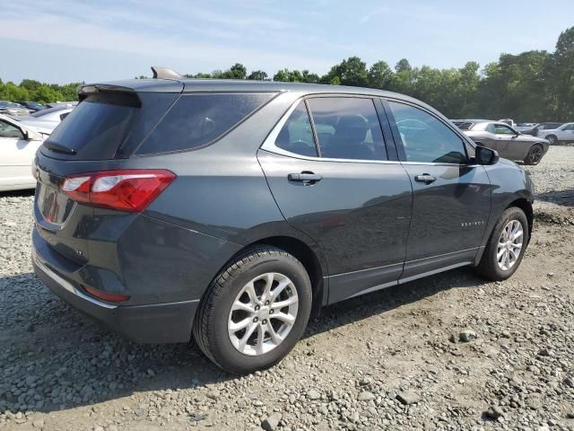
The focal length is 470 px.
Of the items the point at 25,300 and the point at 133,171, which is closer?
the point at 133,171

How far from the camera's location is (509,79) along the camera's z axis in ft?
203

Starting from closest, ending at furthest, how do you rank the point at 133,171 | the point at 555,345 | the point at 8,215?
the point at 133,171 < the point at 555,345 < the point at 8,215

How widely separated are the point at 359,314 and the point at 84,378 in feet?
6.76

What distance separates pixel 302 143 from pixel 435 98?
73.9 metres

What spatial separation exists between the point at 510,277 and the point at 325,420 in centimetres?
308

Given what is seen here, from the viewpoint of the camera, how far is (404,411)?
2594 millimetres

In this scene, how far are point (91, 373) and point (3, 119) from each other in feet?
21.7

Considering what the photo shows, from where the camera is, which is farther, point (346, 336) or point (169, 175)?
point (346, 336)

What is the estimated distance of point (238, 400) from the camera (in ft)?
8.66

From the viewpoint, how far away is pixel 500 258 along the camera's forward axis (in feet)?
14.9

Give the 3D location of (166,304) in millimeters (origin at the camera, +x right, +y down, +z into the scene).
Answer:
(-640, 474, 2477)

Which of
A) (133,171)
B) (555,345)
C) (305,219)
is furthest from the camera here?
(555,345)

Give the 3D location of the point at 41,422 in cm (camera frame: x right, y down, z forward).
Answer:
(-126, 106, 239)

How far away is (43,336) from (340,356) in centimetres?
204

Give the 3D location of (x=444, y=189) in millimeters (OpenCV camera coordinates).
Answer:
(1259, -212, 3734)

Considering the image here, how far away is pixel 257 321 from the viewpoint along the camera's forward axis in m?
2.79

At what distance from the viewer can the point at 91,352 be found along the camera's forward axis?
3.03 meters

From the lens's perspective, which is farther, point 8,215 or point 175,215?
point 8,215

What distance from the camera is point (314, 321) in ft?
11.9

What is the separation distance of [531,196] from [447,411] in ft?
9.61

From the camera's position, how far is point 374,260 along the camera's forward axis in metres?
3.33

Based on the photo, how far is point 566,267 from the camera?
509 centimetres
